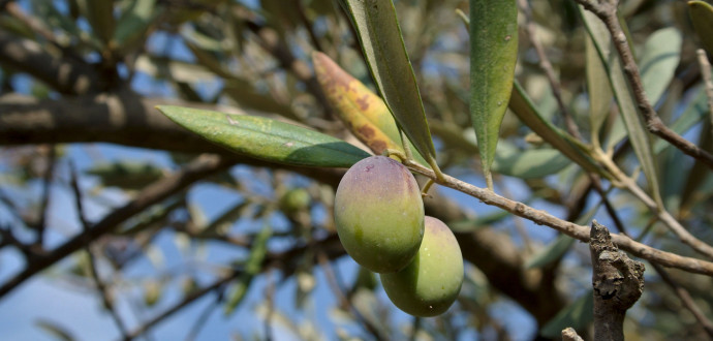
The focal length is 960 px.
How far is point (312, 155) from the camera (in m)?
0.205
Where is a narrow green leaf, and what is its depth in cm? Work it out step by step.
Position in the image: (266, 138)
Edge pixels: (158, 107), (367, 155)
Apparent span = √((367 - 158)² + (155 - 107)²) = 214 px
True span ≈ 4.5 cm
Distance = focal length · true span / apparent span = 960 · 4.5 / 214 = 20.2 cm
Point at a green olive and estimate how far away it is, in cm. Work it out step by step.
Position in the image: (379, 214)
Edge pixels: (372, 156), (386, 272)
Apparent span = √((386 - 372)² + (272 - 156)²) = 117 px
True span ≈ 2.2 cm
Distance = focal length · true span / apparent span = 960 · 2.2 / 117 = 18.1 cm
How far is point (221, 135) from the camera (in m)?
0.201
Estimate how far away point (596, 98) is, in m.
0.284
